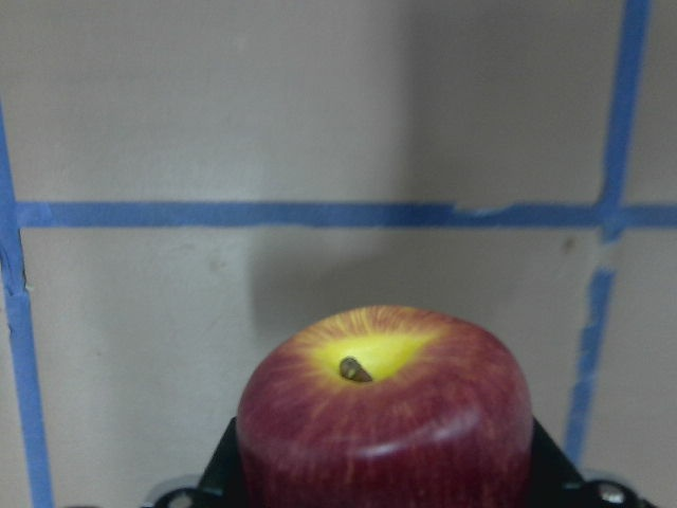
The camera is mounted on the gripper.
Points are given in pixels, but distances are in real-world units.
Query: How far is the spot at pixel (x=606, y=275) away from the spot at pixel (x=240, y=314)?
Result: 15.4 centimeters
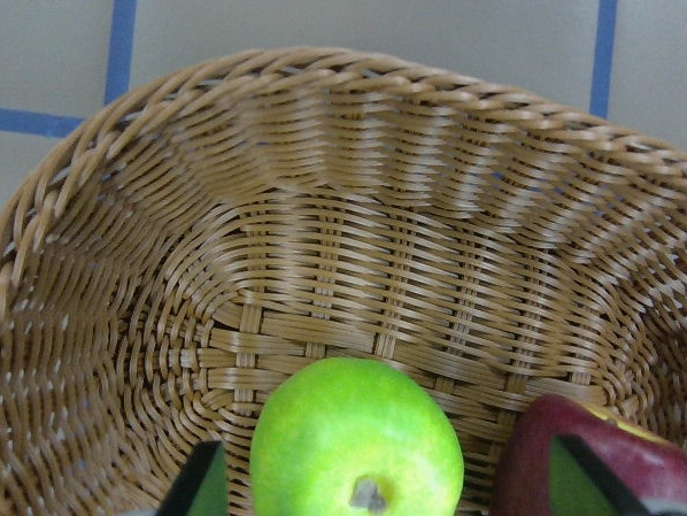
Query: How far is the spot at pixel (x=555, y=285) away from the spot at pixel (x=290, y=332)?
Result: 13.0 centimeters
